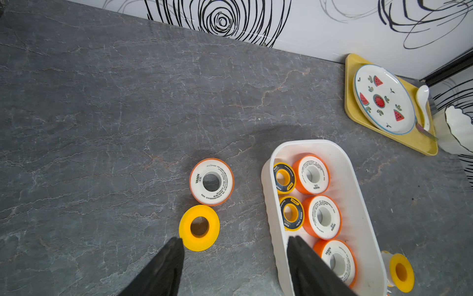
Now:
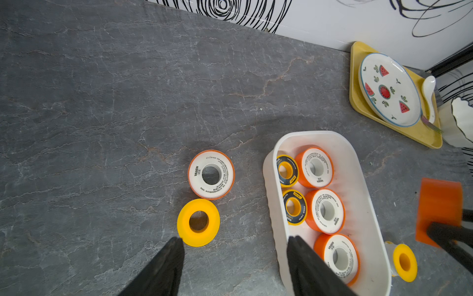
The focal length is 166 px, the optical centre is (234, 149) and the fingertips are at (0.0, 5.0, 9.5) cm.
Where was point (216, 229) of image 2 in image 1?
[216, 234]
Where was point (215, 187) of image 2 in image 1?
[215, 194]
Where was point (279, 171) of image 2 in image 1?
[276, 178]
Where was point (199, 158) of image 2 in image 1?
[200, 166]
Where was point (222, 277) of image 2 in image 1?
[222, 281]
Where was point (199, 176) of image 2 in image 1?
[200, 183]
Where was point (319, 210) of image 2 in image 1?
[316, 215]
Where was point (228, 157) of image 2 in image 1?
[228, 165]
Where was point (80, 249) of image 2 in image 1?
[87, 253]
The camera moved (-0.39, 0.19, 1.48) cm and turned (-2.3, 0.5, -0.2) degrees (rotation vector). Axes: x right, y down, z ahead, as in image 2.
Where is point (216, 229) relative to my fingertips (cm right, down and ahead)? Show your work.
Same point in image 1: (216, 234)
Lens distortion: small
Corrected for the turn = (216, 234) rotated by (2.3, -0.5, 0.2) degrees = (215, 226)
Parallax in y = 226 − 229 = -3 px, too small to triangulate
Depth ≈ 23.0 cm
Right of the camera ≈ -2.6 cm
Down from the camera ≈ 10.3 cm
Offset = (right, down, depth) − fingertips = (-2.6, 10.3, 23.0) − (0.0, 5.0, 9.5) = (-2.6, 5.3, 13.5) cm
Would the fingertips close on that exact spot? no
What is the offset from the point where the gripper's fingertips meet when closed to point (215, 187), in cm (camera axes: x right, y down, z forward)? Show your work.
Same point in image 1: (215, 194)
Lens distortion: small
Corrected for the turn = (215, 194) rotated by (2.3, -0.5, 0.2) degrees = (214, 187)
Parallax in x = 214 − 215 = -1 px, too small to triangulate
Depth ≈ 24.8 cm
Right of the camera ≈ -2.9 cm
Down from the camera ≈ 5.3 cm
Offset = (right, down, depth) − fingertips = (-2.9, 5.3, 24.8) − (0.0, 5.0, 9.5) = (-2.9, 0.3, 15.3) cm
Would the fingertips close on that exact spot? no
